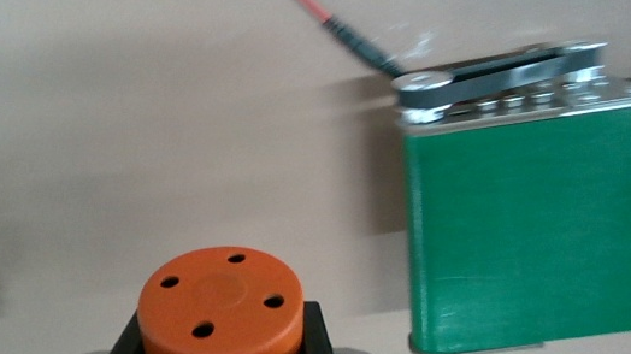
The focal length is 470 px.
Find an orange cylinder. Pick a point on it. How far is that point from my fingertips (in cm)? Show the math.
Where the fingertips would meet: at (229, 326), depth ≈ 16.4 cm
Orange cylinder: at (222, 307), depth ≈ 12.4 cm
Ahead = object depth - fingertip depth = 12.4 - 16.4 = -4.0 cm
Right of the fingertips ≈ 0.1 cm
Down from the fingertips ≈ -2.0 cm
Straight-line distance = sqrt(ahead^2 + right^2 + down^2) = sqrt((-4.0)^2 + 0.1^2 + (-2.0)^2) = 4.5 cm
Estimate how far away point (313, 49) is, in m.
0.290
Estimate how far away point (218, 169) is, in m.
0.318
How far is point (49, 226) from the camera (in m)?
0.332
